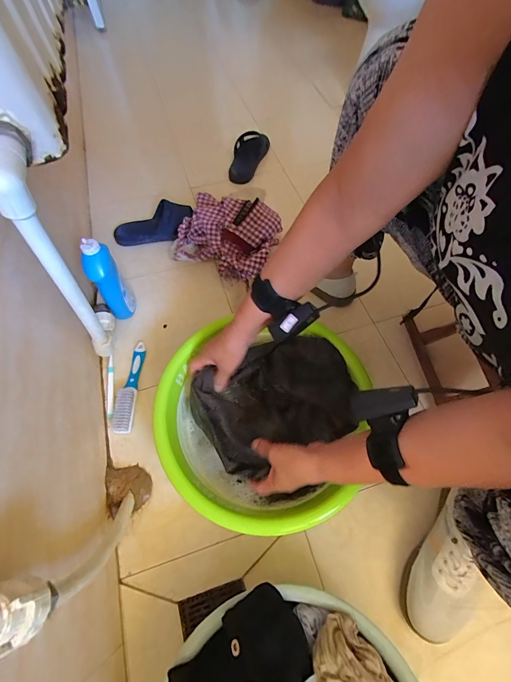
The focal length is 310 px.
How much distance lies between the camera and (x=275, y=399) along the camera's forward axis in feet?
1.70

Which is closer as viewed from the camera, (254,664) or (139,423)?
(254,664)

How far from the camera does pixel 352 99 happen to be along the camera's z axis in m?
0.36

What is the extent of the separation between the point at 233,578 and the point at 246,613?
0.484ft

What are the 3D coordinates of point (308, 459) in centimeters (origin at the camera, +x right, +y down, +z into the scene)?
(6.6, 14.7, 37.9)

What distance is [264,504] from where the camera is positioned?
18.27 inches

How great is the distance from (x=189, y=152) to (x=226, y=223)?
1.09 meters

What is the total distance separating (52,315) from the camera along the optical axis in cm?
53.5

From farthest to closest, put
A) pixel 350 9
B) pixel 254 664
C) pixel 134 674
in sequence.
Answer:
1. pixel 350 9
2. pixel 134 674
3. pixel 254 664

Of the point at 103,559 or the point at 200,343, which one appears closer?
the point at 103,559

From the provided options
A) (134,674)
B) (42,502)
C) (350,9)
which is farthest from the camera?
(350,9)

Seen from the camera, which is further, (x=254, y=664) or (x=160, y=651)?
(x=160, y=651)

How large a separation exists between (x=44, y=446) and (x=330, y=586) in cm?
45.5

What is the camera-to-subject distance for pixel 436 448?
0.28m

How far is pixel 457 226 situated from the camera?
0.26 metres

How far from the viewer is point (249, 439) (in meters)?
0.50

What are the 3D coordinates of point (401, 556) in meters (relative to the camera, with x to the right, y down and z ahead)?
(0.233, 0.343, 0.490)

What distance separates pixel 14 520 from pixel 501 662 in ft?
2.15

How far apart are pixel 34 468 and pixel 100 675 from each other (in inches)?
10.47

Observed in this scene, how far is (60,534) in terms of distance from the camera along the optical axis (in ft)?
1.22

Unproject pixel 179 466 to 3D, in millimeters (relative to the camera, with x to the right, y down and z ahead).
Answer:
(-112, 186, 453)

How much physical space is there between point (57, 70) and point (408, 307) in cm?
75.5

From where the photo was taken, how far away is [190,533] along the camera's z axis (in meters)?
0.51
